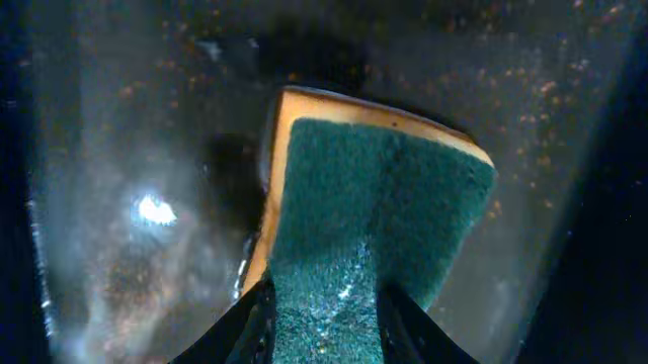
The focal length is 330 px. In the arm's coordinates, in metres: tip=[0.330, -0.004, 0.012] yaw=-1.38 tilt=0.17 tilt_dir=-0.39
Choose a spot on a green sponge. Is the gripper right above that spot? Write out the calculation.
Green sponge: pixel (386, 190)
Going straight down, the gripper lands at: (323, 298)
Offset right in the image ≈ 0.014 m
Offset up in the image ≈ 0.036 m
Image right, in the arm's axes = (cos(yaw), sin(yaw)) = (cos(-1.38), sin(-1.38)) = (0.190, -0.982)
Image up, in the arm's axes = (-sin(yaw), cos(yaw)) = (0.982, 0.190)
Move = offset right · image right + offset up · image up = 0.014 · (0.190, -0.982) + 0.036 · (0.982, 0.190) = (0.038, -0.007) m
New position = tip + move = (0.330, -0.004) + (0.038, -0.007) = (0.368, -0.011) m
Length of the move = √(0.038² + (-0.007)²) = 0.039 m
Lined up (within 0.02 m)? 0.039 ≥ 0.02, so no
